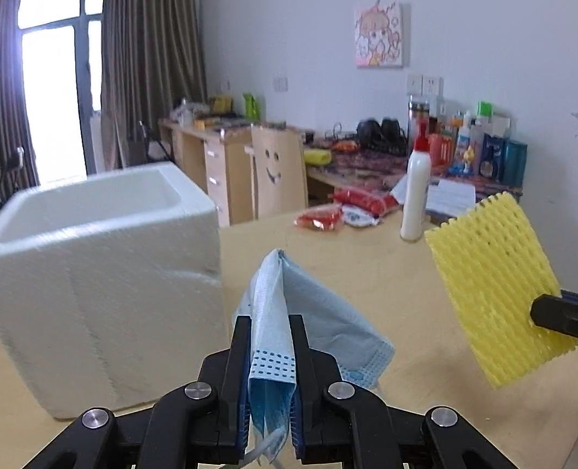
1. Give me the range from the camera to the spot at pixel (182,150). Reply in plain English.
In this image, the depth of the spot at pixel (182,150) is roughly 2419 millimetres.
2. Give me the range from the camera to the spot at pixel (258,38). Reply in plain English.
In this image, the depth of the spot at pixel (258,38) is roughly 2199 millimetres.
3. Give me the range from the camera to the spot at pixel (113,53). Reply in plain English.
In this image, the depth of the spot at pixel (113,53) is roughly 2723 millimetres.
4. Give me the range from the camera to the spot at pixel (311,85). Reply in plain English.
In this image, the depth of the spot at pixel (311,85) is roughly 1830 millimetres.
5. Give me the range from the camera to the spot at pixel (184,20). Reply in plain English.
In this image, the depth of the spot at pixel (184,20) is roughly 2974 millimetres.
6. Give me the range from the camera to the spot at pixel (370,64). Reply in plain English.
In this image, the depth of the spot at pixel (370,64) is roughly 1390 millimetres.
